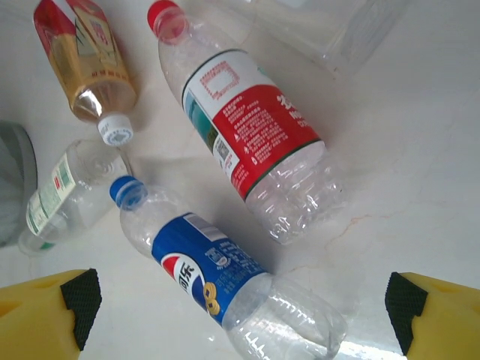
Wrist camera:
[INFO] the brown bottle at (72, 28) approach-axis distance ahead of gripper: 0.261 metres
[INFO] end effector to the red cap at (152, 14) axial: 0.218 metres
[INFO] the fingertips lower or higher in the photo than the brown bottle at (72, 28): Lower
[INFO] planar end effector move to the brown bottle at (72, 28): Left by 0.172 metres; up by 0.077 metres
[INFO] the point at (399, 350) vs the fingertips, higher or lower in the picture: Lower
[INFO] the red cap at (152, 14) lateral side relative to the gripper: Left
